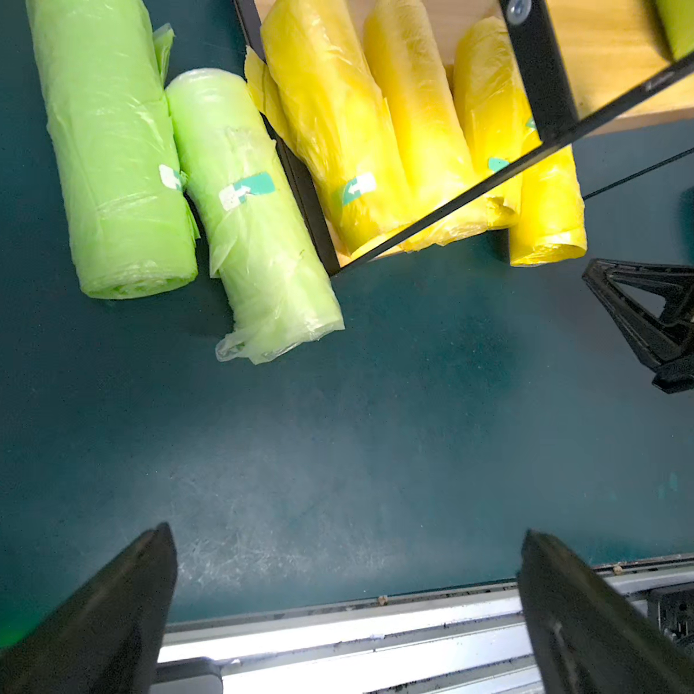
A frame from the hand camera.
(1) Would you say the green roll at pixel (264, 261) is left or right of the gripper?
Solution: left
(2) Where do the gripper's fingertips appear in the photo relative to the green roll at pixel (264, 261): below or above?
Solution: below
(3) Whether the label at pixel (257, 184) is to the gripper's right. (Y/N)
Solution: N
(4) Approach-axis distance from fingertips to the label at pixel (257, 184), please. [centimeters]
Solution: 14.4 cm
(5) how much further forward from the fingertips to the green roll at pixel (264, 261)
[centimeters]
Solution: 12.6 cm
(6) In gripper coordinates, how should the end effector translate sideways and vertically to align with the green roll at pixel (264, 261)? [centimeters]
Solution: left 4.2 cm, up 3.1 cm
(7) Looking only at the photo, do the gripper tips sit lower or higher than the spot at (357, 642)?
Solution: higher
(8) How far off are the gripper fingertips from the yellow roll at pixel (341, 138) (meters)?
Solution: 0.186 m
